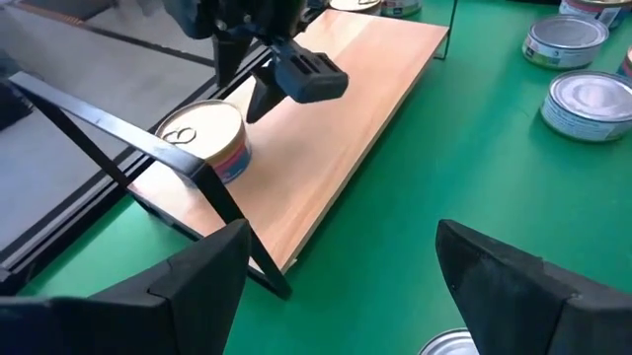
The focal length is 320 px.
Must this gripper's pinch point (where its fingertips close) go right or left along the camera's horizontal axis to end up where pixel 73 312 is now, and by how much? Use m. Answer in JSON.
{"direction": "left", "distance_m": 0.039}

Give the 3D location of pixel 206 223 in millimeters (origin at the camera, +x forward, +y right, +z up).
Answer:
(293, -102, -39)

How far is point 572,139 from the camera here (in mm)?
338

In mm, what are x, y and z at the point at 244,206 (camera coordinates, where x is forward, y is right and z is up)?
(296, -68, -24)

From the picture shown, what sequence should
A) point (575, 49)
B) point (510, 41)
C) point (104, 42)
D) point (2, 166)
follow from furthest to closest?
point (104, 42)
point (2, 166)
point (510, 41)
point (575, 49)

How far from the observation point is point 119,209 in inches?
14.70

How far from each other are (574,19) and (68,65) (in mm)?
3239

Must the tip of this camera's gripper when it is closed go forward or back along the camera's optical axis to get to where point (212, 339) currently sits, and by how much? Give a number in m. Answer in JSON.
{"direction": "back", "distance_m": 0.033}

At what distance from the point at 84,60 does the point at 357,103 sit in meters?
3.05

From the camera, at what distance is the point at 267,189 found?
11.97 inches

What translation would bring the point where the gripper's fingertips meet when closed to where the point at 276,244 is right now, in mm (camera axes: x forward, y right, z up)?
(160, -45, -34)

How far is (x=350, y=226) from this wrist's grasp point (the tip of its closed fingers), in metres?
0.21

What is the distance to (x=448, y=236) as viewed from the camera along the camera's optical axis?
0.10 metres

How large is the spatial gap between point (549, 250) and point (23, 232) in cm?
207.4

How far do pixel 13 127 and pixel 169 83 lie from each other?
107.7cm

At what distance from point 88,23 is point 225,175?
3743 millimetres

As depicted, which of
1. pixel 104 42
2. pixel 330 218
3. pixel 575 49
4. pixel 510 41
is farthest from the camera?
pixel 104 42

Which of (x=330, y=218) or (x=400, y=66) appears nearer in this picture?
(x=330, y=218)

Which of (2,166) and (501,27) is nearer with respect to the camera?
(501,27)

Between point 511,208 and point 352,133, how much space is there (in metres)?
0.17

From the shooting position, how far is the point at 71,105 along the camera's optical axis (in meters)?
0.21

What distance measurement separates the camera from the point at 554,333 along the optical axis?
0.06m

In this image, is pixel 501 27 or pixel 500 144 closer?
pixel 500 144

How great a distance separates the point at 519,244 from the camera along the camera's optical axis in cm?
27.8

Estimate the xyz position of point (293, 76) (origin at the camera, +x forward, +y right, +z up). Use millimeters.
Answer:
(232, -18, 76)

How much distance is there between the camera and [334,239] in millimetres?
309

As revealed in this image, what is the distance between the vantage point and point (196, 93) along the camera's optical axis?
6.670ft
